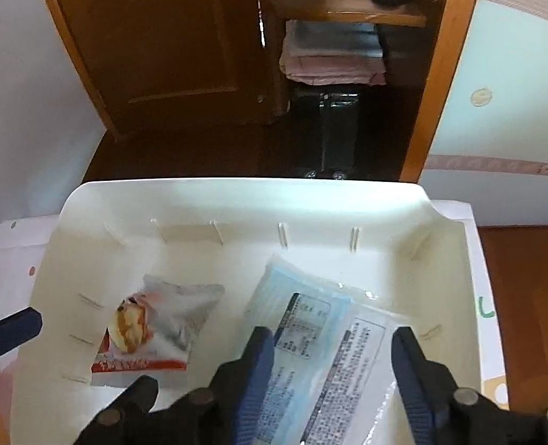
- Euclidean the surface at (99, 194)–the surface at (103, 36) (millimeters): 1173
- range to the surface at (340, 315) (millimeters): 214
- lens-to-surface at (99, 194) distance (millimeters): 251
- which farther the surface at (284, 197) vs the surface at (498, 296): surface at (498, 296)
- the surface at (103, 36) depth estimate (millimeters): 999
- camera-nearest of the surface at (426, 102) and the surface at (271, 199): surface at (271, 199)
